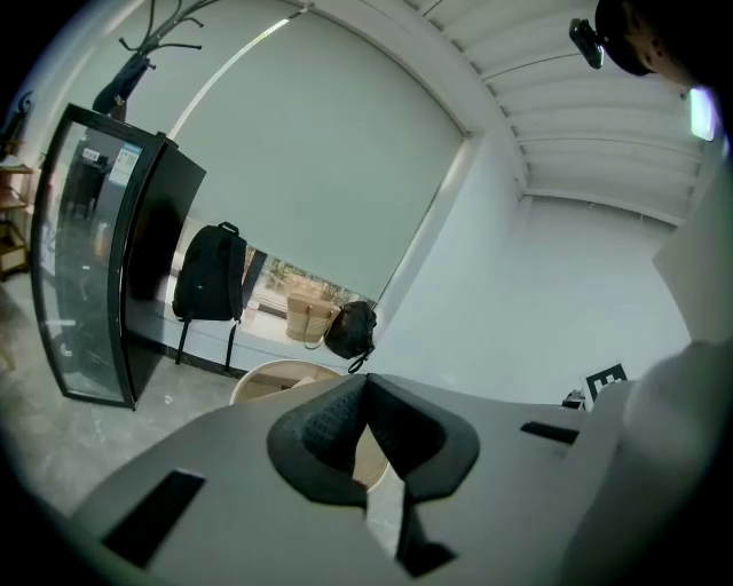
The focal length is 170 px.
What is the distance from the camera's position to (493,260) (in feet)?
5.413

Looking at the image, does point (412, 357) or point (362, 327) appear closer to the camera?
point (362, 327)

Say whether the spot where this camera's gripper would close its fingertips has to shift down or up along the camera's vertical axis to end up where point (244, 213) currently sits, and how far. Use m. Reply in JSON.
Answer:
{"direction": "up", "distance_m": 0.513}

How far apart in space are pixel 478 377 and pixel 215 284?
228.6 cm

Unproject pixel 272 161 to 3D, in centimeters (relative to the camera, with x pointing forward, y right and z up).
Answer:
(80.7, -55.5, 76.9)

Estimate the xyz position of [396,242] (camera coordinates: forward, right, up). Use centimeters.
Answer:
(135.6, 24.6, 40.4)

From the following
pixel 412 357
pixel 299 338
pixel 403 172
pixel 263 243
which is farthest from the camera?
pixel 412 357

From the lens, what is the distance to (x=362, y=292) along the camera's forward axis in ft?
4.461

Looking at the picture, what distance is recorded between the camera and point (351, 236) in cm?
117.7

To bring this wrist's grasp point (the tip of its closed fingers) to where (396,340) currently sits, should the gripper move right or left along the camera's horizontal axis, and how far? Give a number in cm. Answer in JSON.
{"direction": "right", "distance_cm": 24.1}

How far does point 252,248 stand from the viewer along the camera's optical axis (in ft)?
3.126

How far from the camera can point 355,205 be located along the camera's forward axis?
1.117 metres

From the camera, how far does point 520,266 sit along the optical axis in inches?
60.79

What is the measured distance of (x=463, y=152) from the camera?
1.293 m

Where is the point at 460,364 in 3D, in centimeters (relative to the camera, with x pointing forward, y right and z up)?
(169.8, 104.5, -80.3)

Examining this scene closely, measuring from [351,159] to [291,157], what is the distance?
386 mm

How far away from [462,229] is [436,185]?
0.459m

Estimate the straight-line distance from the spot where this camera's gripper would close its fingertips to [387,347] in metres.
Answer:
1.319

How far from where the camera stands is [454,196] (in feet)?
4.020

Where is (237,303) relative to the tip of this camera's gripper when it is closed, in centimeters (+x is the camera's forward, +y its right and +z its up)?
(72.5, -72.2, -1.3)

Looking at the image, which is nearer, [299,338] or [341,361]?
[299,338]

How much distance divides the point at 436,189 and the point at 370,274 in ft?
3.241

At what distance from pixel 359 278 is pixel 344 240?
30.7cm

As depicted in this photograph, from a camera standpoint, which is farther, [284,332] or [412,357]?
[412,357]

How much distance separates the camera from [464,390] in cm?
155.8

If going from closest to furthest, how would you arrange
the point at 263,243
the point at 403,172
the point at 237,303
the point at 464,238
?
the point at 237,303, the point at 263,243, the point at 403,172, the point at 464,238

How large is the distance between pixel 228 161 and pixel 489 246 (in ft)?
7.415
